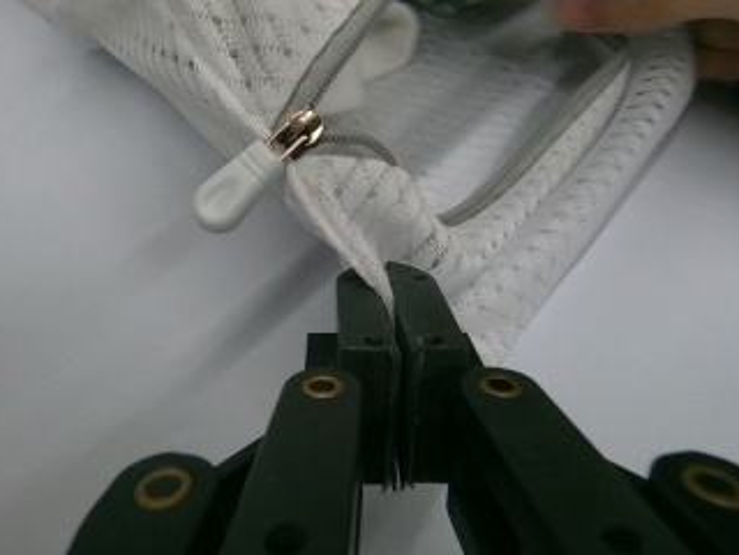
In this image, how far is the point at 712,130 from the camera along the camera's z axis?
213 millimetres

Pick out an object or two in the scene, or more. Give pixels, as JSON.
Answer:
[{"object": "mesh bag", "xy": [483, 149]}]

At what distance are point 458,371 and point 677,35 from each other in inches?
7.39

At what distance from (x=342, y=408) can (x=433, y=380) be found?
0.017 meters

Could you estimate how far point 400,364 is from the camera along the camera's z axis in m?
0.084

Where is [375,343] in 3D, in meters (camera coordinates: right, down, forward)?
(0.001, 0.011, 0.082)

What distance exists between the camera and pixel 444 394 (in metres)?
0.078

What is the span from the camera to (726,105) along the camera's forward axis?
8.71 inches

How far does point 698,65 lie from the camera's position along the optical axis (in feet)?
0.667

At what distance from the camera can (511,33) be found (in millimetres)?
197

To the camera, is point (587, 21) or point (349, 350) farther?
point (587, 21)

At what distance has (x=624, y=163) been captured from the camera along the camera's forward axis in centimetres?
18.0

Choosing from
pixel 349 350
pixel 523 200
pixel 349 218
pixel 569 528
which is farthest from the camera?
pixel 523 200

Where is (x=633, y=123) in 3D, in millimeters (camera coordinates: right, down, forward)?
(93, -54, 185)

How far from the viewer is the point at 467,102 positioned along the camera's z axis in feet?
0.611

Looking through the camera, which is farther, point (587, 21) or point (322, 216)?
point (587, 21)

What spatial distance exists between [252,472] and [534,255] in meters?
0.124

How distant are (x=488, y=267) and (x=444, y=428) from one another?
0.076 metres
